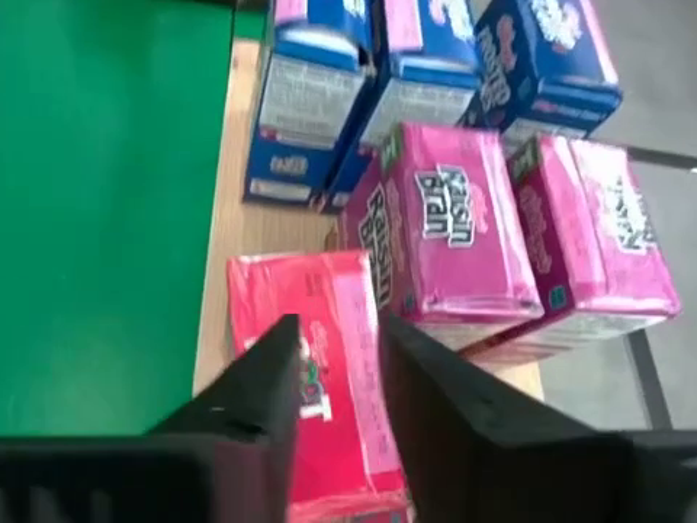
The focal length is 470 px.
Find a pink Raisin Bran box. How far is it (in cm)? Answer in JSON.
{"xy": [606, 289], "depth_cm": 15.6}
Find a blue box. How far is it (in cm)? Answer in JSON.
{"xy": [315, 58], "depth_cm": 17.5}
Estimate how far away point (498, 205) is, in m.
0.159
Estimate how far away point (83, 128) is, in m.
0.443
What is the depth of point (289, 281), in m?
0.139
